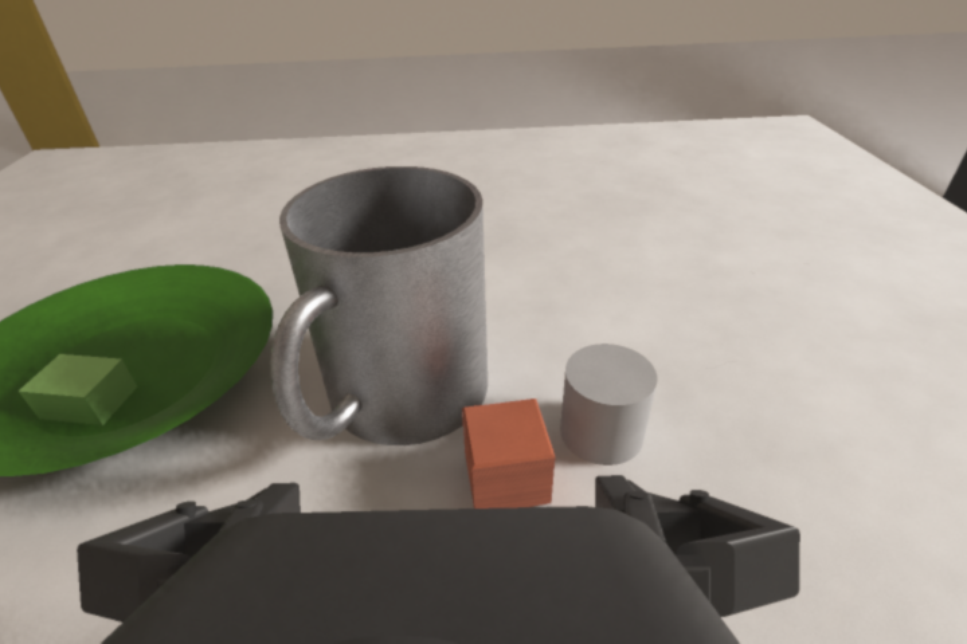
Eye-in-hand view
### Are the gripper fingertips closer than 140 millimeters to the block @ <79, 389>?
no

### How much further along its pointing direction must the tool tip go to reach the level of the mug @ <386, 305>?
62 millimeters

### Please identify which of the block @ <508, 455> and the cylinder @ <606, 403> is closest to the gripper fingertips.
the block

